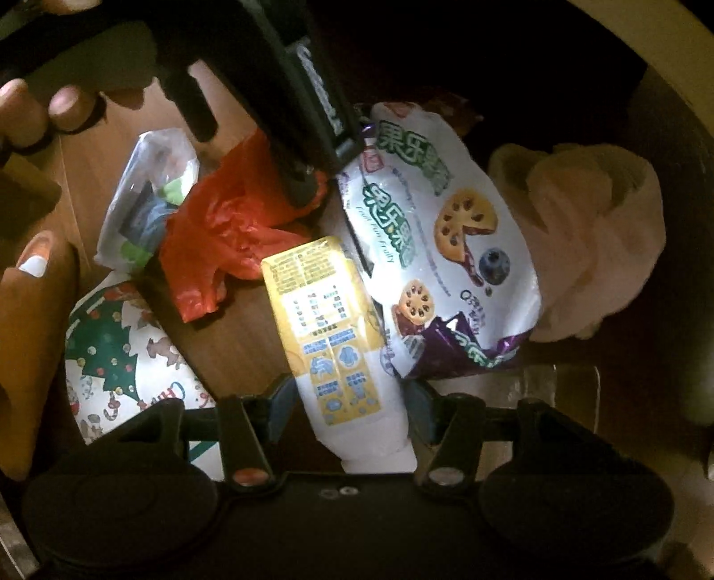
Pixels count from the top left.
Query: Give me the depth of pixel (112, 373).
(A) 45.1 centimetres
(B) 29.4 centimetres
(C) 19.2 centimetres
(D) 69.1 centimetres
Result: (C)
Query: What's the as-the-crow-flies distance from pixel (112, 373) to pixel (356, 295)?
(A) 4.7 centimetres
(B) 11.9 centimetres
(C) 7.5 centimetres
(D) 18.9 centimetres
Result: (D)
Query: depth from camera for pixel (140, 426)
(A) 7.1 centimetres
(B) 4.2 centimetres
(C) 2.5 centimetres
Result: (A)
